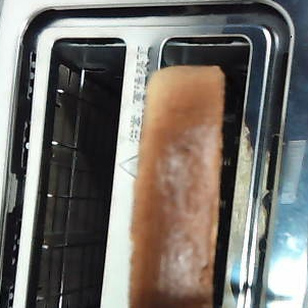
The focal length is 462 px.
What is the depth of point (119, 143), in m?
0.198
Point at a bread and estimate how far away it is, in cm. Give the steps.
Position in the image: (175, 223)
Edge pixels: (131, 260), (213, 266)
Apparent span = sqrt((213 - 131)^2 + (266 - 260)^2) = 82 px
Actual span ≈ 1.6 cm
Distance from the camera = focal length * actual span / apparent span = 462 * 1.6 / 82 = 9.0 cm
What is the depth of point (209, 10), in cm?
18.8
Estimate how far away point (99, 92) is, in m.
0.253
